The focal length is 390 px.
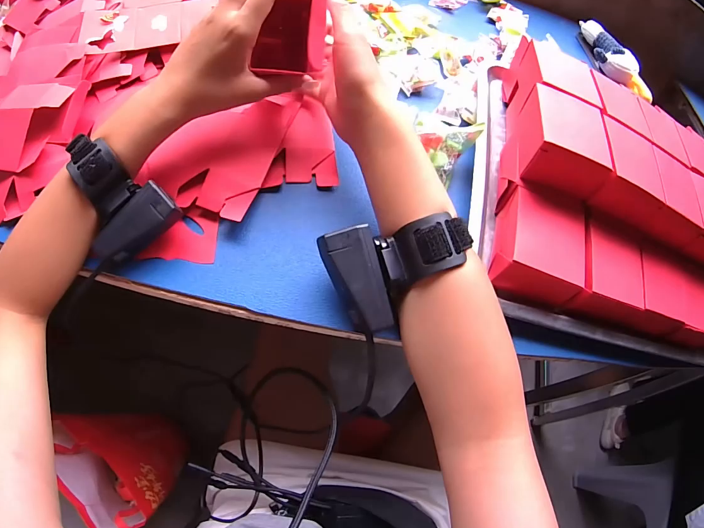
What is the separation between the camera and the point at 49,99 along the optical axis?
264 mm

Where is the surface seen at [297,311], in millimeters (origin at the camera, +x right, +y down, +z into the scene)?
(-39, 34, 277)

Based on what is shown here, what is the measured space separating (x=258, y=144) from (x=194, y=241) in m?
0.098

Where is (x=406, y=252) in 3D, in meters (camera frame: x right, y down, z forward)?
(0.035, -0.007, 0.246)

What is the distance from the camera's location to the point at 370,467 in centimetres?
50.0

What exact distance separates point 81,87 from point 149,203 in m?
0.173

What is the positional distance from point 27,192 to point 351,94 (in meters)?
0.302

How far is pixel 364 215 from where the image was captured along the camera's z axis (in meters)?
0.318

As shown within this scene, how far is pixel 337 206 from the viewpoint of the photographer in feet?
1.042

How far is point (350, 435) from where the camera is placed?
575 mm

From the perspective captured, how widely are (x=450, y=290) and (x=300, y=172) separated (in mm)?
164

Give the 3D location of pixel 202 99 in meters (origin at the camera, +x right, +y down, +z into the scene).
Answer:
(-0.104, -0.116, 0.244)

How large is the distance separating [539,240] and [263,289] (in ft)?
0.677

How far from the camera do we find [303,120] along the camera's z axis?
0.338 meters

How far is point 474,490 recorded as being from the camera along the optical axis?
0.202 m

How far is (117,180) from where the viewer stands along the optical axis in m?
0.237

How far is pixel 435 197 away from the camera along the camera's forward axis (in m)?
0.246
